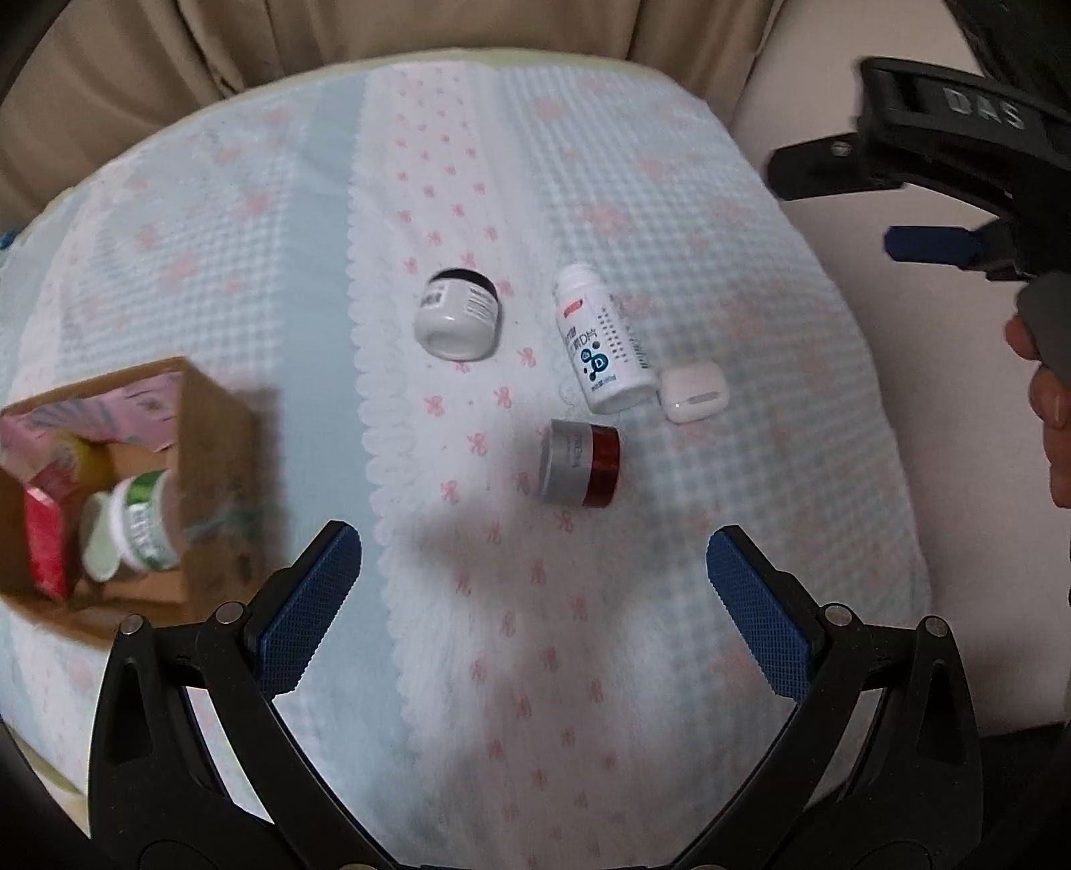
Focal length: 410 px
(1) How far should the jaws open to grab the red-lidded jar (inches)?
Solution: 1.8 in.
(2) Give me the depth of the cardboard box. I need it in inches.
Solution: 7.0 in.
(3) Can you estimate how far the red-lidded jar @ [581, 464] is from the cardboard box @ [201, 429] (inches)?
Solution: 8.9 in.
